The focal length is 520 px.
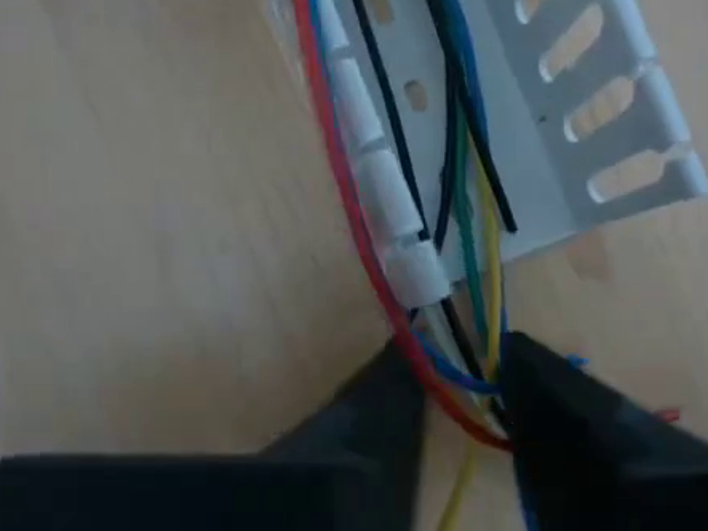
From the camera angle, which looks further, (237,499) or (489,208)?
(489,208)

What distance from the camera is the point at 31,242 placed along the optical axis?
120 mm

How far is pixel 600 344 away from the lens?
0.121m

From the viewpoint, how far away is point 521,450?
0.287 ft

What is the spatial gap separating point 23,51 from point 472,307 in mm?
116

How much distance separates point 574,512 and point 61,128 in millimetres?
126

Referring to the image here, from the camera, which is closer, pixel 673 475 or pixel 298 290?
pixel 673 475

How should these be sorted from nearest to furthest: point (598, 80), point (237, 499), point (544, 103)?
1. point (237, 499)
2. point (598, 80)
3. point (544, 103)

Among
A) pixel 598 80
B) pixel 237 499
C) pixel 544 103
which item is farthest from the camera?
pixel 544 103

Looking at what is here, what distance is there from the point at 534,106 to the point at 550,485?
0.084 metres

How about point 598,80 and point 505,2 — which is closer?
point 598,80

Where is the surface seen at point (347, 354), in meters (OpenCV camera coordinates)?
(-0.001, 0.020, 0.120)

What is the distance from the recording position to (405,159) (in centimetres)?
12.2

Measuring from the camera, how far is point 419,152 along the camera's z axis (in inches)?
4.82

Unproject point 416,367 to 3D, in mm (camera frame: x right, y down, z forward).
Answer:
(11, 17, 88)

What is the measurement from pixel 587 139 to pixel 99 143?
4.21 inches

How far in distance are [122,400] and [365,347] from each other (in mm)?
53

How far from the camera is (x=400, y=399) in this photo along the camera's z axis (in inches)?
2.98

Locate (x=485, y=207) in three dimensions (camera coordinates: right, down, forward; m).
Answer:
(0.031, -0.014, 0.121)

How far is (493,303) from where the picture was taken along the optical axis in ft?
0.386

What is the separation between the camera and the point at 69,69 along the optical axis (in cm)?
12.4

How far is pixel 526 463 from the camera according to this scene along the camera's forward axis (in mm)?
86

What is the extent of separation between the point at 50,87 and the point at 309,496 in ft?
0.397
